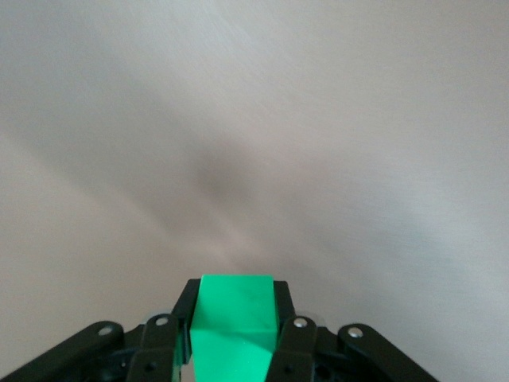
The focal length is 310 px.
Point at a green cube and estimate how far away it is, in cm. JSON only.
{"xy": [234, 326], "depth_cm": 11.6}
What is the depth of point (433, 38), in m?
0.179
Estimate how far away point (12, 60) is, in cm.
20.2
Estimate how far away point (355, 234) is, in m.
0.210
